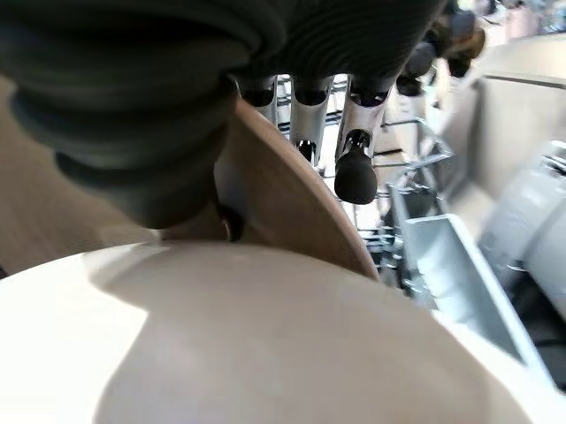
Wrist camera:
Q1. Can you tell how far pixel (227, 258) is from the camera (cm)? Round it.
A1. 7 centimeters

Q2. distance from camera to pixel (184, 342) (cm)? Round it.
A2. 5 centimeters

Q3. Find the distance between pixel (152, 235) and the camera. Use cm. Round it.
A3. 12 centimeters

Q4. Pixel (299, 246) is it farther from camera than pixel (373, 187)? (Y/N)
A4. N

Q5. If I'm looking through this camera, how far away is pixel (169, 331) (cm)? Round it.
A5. 6 centimeters

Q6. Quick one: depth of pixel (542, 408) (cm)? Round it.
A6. 6 centimeters

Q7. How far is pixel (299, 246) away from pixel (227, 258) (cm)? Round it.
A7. 3 centimeters

